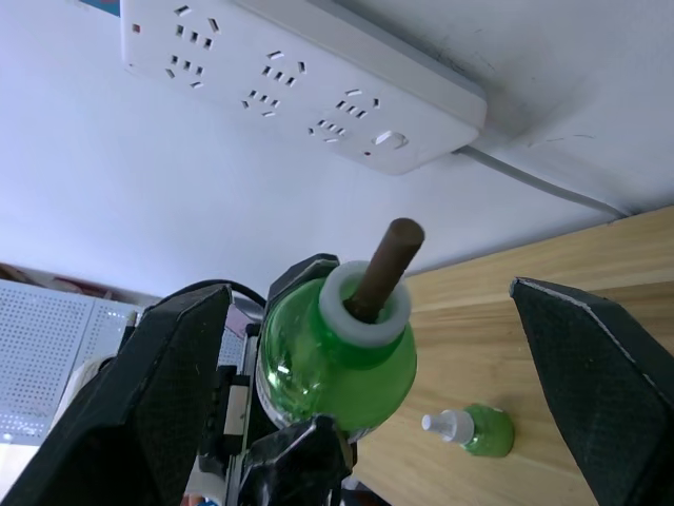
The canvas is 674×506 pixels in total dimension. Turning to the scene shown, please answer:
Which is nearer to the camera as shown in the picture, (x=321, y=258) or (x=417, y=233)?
(x=417, y=233)

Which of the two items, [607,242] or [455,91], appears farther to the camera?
[607,242]

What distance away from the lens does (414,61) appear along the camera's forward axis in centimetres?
18.0

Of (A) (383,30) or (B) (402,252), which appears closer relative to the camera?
(B) (402,252)

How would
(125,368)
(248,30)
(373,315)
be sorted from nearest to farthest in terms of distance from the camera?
(125,368) < (373,315) < (248,30)

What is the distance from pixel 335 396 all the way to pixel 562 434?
0.049m

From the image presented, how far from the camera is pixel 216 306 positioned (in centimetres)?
9.2

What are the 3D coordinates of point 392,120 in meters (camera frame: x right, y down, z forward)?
(0.029, -0.066, 0.205)

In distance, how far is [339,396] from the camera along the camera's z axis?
0.099m

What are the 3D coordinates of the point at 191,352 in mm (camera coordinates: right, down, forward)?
(-27, 19, 77)

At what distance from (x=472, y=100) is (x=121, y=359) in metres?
0.185

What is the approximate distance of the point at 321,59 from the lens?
0.170m

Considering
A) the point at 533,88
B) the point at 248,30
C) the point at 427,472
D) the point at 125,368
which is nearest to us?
the point at 125,368

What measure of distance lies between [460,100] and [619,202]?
0.639 ft

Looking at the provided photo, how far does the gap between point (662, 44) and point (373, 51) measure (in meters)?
0.122

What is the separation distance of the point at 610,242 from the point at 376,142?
8.49 inches

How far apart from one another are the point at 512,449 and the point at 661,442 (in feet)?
1.067

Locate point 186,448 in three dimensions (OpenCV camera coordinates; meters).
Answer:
(-0.027, 0.036, 0.074)

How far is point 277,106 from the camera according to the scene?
0.681 ft

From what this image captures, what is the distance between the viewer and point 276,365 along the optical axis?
10.7 centimetres

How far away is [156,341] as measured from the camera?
0.069 meters

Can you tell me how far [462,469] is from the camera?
1.259 ft

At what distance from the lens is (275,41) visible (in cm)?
16.4
